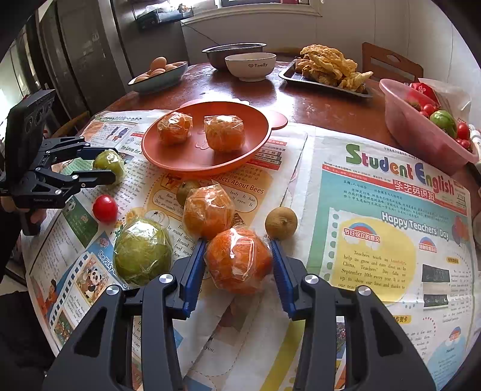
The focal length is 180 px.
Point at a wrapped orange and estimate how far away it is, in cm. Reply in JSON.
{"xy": [237, 262], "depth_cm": 8.8}
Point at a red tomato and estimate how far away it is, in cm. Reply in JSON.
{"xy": [104, 208], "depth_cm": 14.5}
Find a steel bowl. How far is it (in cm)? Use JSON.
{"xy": [233, 50], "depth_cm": 35.3}
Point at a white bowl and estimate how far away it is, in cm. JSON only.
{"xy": [251, 68], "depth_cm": 30.3}
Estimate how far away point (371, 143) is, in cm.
17.3
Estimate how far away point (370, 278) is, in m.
0.101
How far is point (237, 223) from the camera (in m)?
0.144
